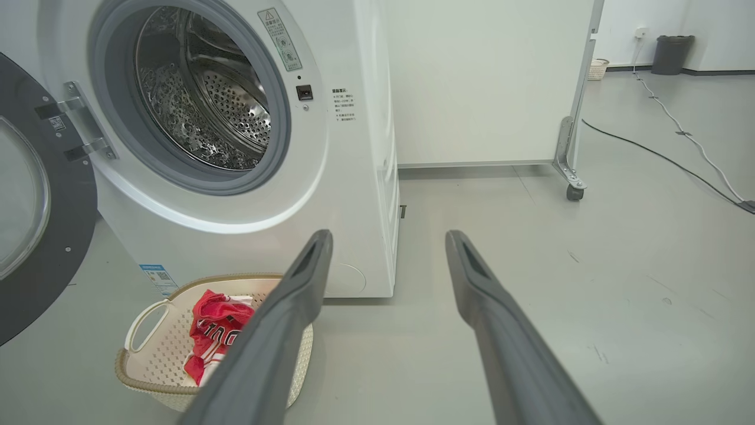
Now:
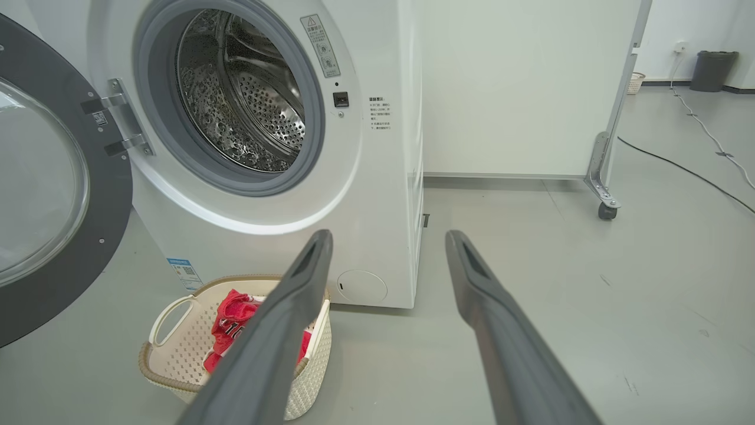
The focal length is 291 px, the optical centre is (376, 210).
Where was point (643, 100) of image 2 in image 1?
[608, 85]
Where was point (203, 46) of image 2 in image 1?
[163, 45]
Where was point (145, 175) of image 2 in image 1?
[109, 179]
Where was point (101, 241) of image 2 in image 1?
[67, 249]
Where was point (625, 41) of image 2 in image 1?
[583, 27]
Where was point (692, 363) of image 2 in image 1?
[657, 329]
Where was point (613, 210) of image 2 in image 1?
[580, 191]
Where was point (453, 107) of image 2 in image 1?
[424, 98]
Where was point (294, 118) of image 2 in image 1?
[263, 116]
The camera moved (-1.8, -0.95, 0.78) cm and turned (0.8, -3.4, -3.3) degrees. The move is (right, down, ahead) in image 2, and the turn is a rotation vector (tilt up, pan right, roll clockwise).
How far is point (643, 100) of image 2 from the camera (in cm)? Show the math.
In image 1: (608, 85)
Lens distortion: too large to triangulate
Depth by eye ≈ 202.5 cm
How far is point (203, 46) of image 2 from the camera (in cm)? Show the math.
In image 1: (163, 45)
Lens distortion: small
Corrected for the turn = (163, 45) rotated by (-0.8, 3.4, 3.3) degrees = (199, 46)
Parallax in x = 199 − 203 = -4 px, too small to triangulate
Depth by eye ≈ 65.3 cm
